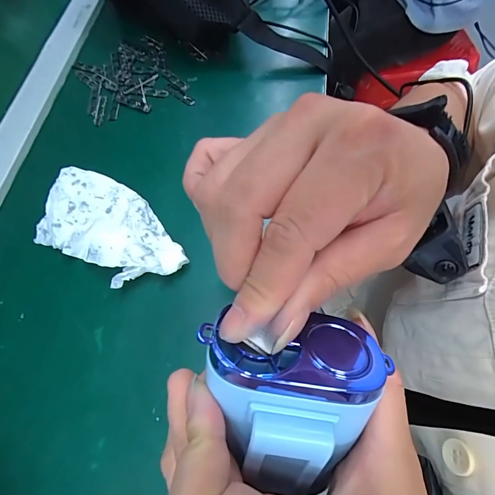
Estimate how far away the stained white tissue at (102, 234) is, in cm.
25.6
